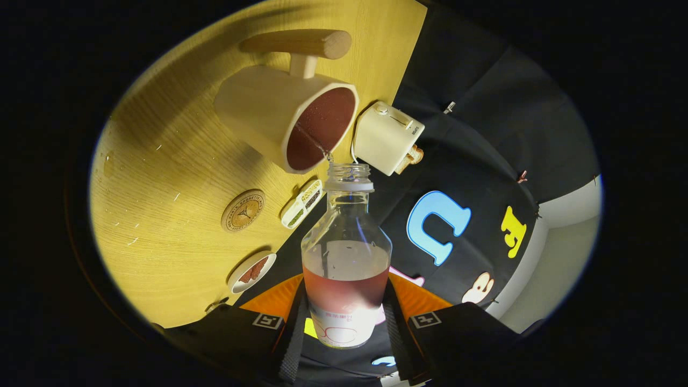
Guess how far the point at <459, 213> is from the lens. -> around 0.721 m
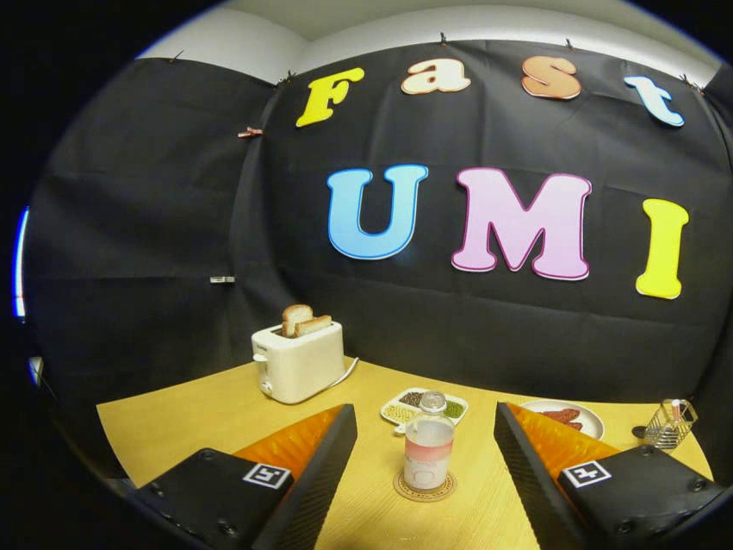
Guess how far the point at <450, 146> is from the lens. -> around 0.685 m
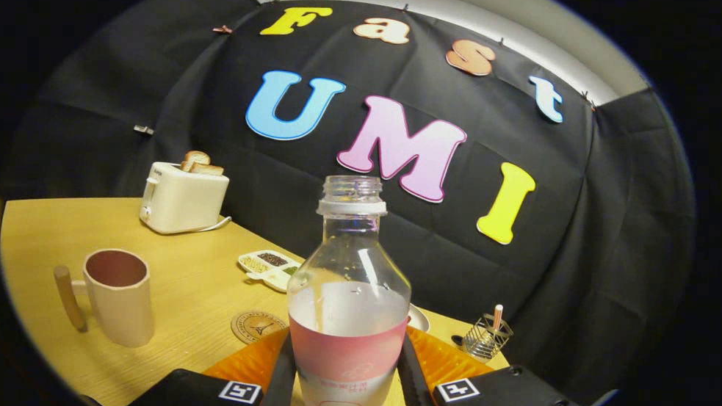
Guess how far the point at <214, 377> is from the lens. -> around 0.060 m
